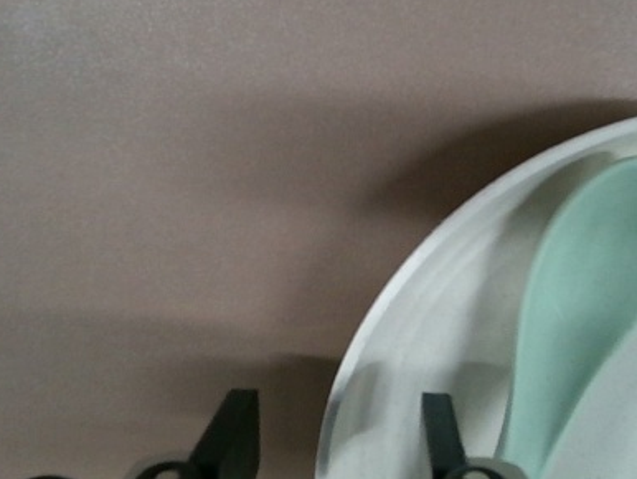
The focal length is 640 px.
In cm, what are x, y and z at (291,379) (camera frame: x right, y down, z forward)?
(-0.7, 3.9, 18.5)

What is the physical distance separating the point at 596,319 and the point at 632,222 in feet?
0.09

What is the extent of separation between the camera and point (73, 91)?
165 mm

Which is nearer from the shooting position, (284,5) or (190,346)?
(284,5)

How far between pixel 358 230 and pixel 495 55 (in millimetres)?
58

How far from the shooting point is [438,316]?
178 millimetres

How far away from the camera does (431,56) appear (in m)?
0.16

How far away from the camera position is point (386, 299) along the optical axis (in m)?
0.15

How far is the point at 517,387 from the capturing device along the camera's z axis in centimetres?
16.9

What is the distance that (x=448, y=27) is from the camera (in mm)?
158

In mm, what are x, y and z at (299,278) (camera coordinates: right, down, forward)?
(-5, 10, 177)

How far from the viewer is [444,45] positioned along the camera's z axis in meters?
0.16

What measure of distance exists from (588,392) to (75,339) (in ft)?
0.48

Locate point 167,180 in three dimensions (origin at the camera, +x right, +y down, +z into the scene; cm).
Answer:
(-3.9, -1.5, 17.1)

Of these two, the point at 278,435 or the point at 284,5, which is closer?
the point at 284,5

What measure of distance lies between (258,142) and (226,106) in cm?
1.2

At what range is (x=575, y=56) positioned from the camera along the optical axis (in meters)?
0.16

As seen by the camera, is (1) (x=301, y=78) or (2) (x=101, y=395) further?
(2) (x=101, y=395)

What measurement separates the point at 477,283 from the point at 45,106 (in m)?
0.12

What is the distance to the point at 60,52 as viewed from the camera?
16.3 centimetres

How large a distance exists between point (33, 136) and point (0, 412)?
0.08 metres
